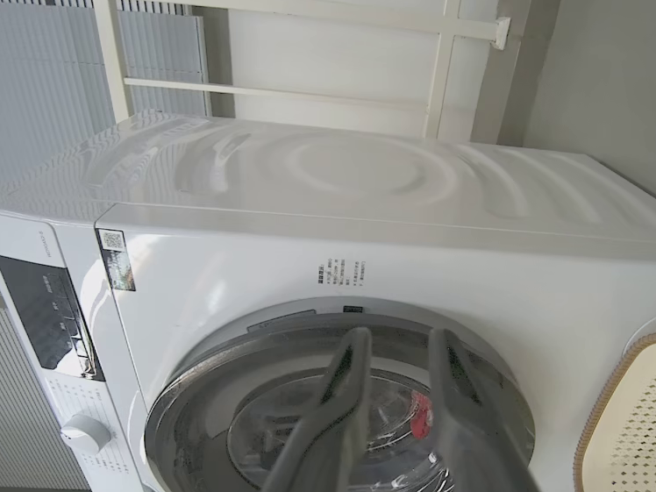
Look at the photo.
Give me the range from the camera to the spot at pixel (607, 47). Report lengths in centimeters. 81.0
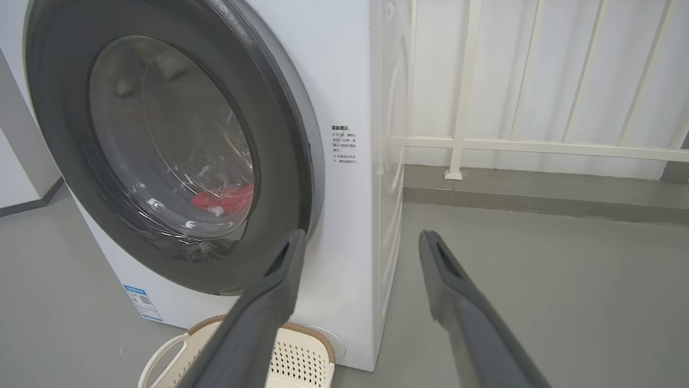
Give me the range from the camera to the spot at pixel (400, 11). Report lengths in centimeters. 46.1
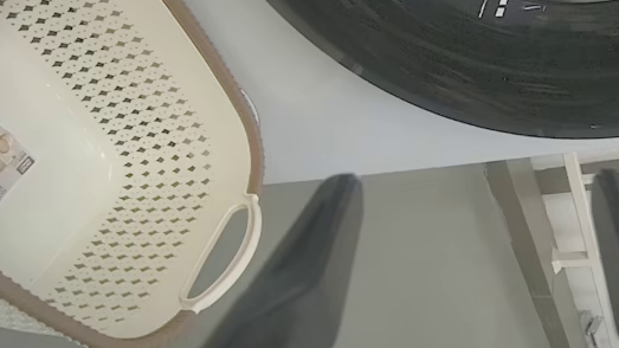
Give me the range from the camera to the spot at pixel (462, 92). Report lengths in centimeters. 41.2
